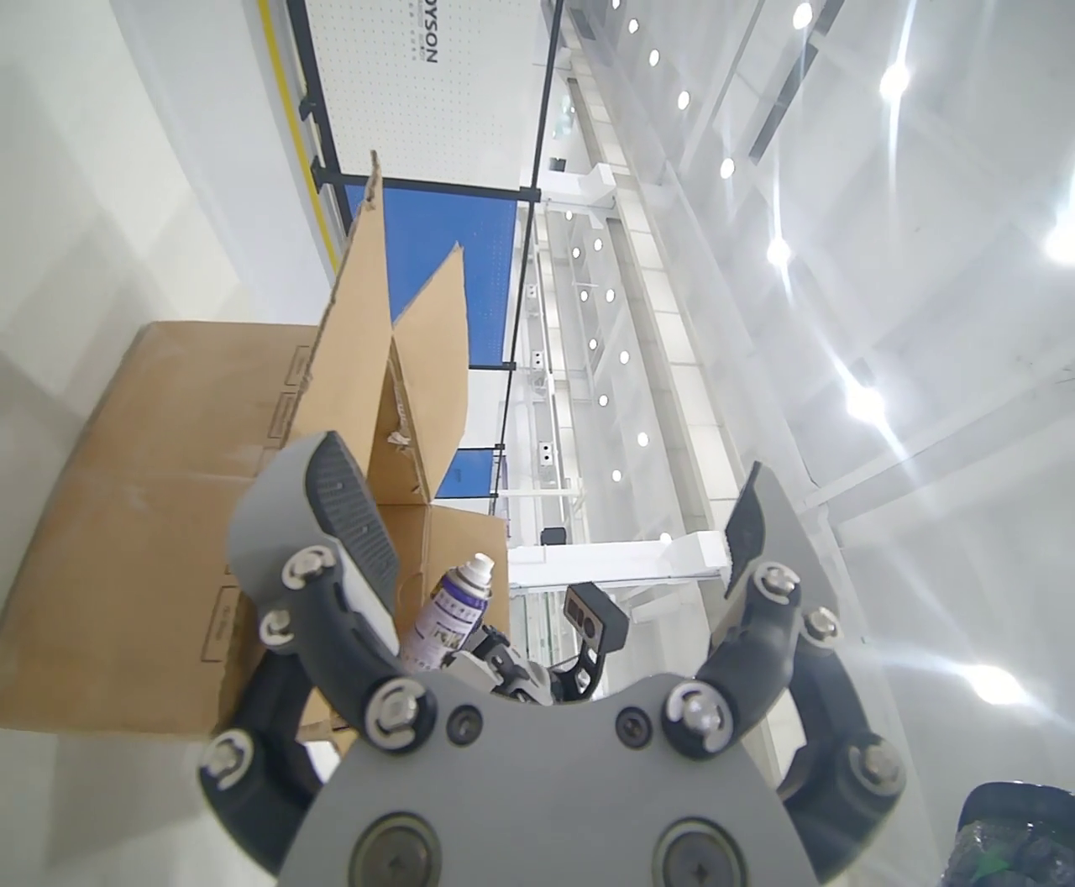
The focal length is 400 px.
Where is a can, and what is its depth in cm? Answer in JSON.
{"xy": [457, 605], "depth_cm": 31.0}
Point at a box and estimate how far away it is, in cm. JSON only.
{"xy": [128, 623], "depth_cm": 17.0}
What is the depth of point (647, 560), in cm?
520.1
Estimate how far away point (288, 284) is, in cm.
179.5
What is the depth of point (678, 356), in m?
5.545
